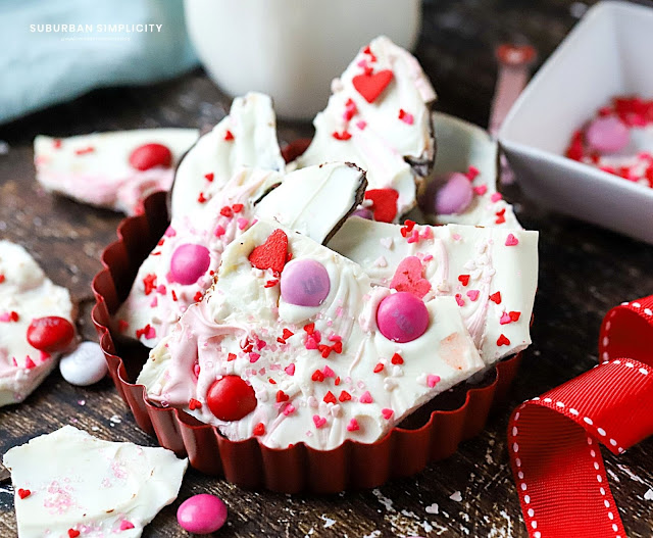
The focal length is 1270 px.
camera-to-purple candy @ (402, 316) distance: 327 mm.
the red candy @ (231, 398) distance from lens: 328 mm.
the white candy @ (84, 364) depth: 366 mm.
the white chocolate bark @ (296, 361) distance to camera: 334 mm.
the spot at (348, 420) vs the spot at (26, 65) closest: The spot at (348, 420).
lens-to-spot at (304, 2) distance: 402 mm.
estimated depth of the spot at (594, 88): 443 mm.
